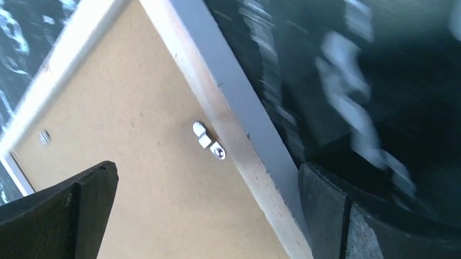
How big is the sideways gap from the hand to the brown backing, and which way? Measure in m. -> 0.014 m left.
